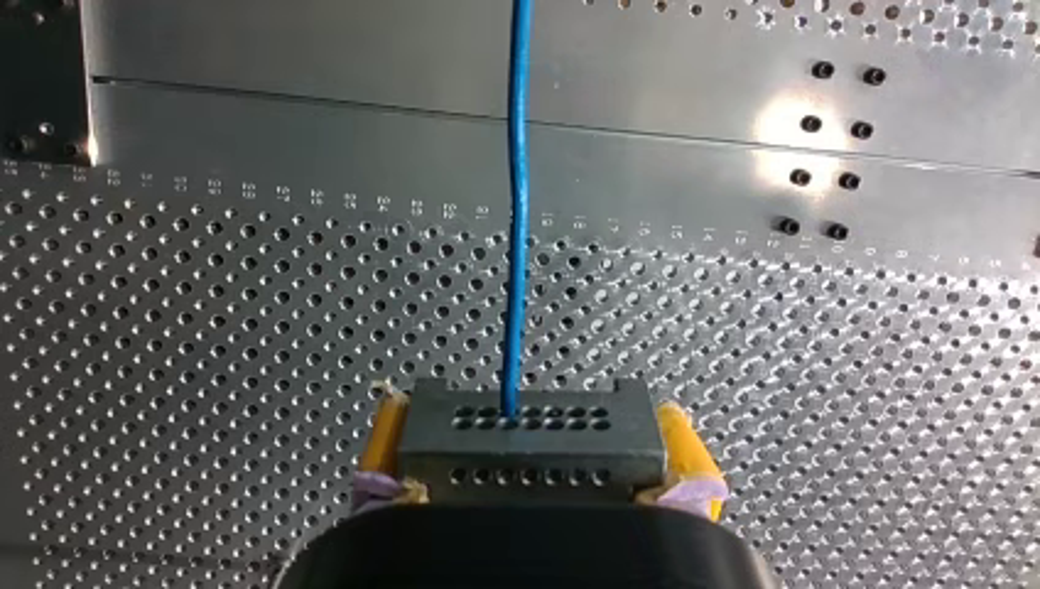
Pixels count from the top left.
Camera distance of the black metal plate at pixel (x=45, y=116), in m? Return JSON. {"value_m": 0.424}
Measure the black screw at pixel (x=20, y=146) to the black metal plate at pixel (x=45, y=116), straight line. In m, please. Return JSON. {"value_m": 0.023}
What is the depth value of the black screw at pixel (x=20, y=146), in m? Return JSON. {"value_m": 0.427}
